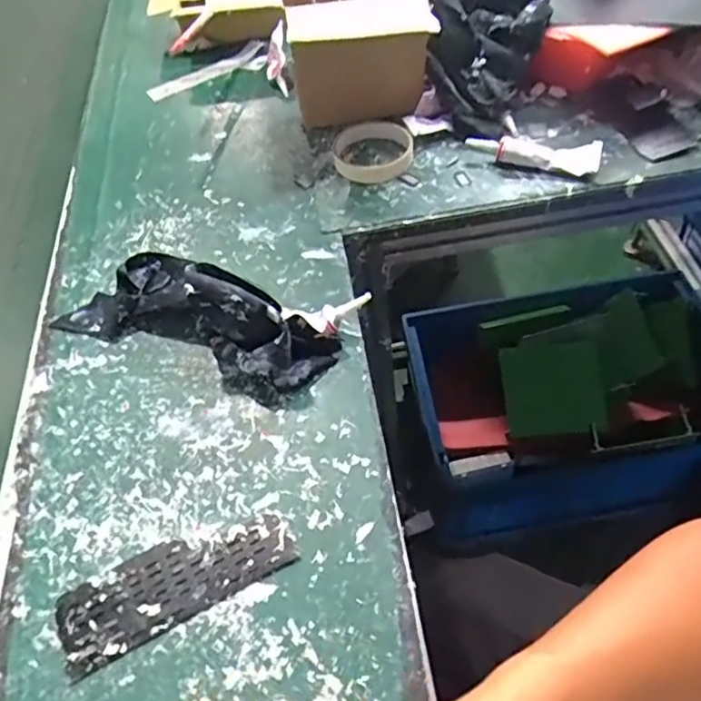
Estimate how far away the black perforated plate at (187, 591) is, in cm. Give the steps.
Edges: (61, 646), (283, 524)
True size: about 16.9 cm
Size in pixels = sqrt((283 - 61)^2 + (646 - 524)^2) = 253 px
Focal length: about 630 px
Distance = focal length * true size / size in pixels = 630 * 16.9 / 253 = 42.1 cm
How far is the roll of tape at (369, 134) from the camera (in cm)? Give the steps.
Edges: (332, 152), (413, 152)
True size: about 8.7 cm
Size in pixels = 413 - 332 = 81 px
Distance = focal length * true size / size in pixels = 630 * 8.7 / 81 = 67.7 cm
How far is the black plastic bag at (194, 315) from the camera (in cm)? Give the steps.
Edges: (50, 324), (340, 352)
True size: about 24.4 cm
Size in pixels = sqrt((340 - 50)^2 + (352 - 324)^2) = 291 px
Distance = focal length * true size / size in pixels = 630 * 24.4 / 291 = 52.8 cm
